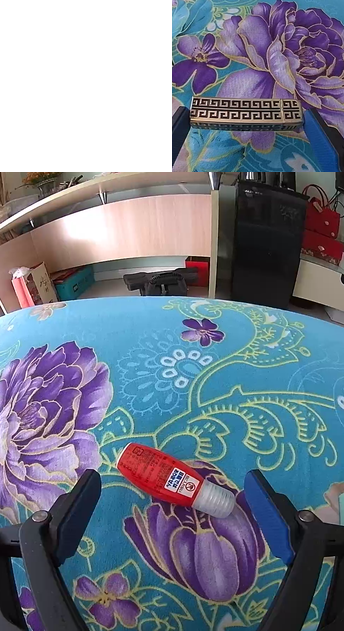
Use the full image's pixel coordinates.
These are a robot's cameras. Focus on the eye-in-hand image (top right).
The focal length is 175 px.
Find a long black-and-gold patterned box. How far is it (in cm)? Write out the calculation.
Position in the image: (236, 111)
Edges: (246, 131), (247, 98)
Span in the image = sqrt((247 - 246)^2 + (131 - 98)^2) = 33 px
True span: about 2.2 cm
Depth = focal length * true span / span in the image = 175 * 2.2 / 33 = 11.7 cm
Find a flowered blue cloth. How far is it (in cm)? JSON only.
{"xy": [270, 2], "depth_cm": 25.4}
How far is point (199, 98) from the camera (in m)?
0.119
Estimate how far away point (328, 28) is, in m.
0.221
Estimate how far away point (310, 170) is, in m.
0.119
